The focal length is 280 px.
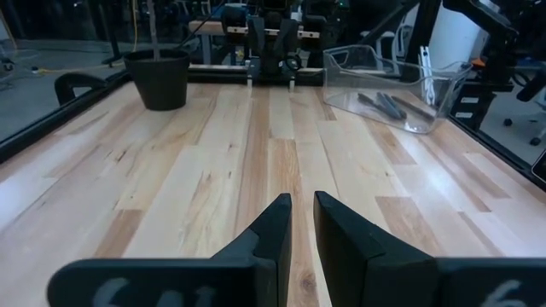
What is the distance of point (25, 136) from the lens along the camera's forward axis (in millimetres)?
400

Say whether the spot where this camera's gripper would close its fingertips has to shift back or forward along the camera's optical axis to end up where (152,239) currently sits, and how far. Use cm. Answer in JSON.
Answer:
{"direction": "forward", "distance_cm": 15.6}

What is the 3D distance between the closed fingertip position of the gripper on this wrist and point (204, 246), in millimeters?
183

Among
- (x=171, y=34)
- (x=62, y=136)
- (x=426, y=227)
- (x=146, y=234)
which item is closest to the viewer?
(x=146, y=234)

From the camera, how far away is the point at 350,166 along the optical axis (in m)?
0.39

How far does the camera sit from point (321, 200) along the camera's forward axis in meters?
0.10

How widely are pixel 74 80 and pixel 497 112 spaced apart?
3589 mm

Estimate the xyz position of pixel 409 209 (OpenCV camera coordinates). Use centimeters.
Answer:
(15.4, 6.1, 31.6)

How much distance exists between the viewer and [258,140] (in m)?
0.45

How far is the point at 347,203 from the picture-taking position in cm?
32.3

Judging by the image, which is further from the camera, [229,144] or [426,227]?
[229,144]

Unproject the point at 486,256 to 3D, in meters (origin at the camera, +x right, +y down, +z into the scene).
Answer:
(0.203, 0.096, 0.262)

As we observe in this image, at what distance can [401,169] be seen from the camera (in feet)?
1.28

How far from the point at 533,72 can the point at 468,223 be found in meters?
0.64

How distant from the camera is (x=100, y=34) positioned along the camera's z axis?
15.350ft

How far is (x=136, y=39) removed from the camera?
4.58 m

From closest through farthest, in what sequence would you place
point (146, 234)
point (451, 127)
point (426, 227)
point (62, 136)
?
point (146, 234) → point (426, 227) → point (62, 136) → point (451, 127)

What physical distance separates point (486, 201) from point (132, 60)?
22.50 inches

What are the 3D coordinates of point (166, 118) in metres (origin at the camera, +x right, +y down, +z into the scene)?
(-0.201, -0.070, 0.509)

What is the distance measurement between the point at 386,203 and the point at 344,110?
292 mm

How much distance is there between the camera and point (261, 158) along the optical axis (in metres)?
0.40

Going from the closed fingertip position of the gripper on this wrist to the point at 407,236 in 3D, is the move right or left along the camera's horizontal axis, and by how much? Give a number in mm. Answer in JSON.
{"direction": "right", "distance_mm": 125}

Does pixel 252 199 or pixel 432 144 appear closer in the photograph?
pixel 252 199

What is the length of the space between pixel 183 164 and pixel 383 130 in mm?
345

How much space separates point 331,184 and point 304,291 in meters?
0.15

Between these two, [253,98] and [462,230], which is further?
[253,98]

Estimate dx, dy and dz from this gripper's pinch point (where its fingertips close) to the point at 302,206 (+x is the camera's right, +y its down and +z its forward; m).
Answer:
(0.020, 0.039, 0.204)
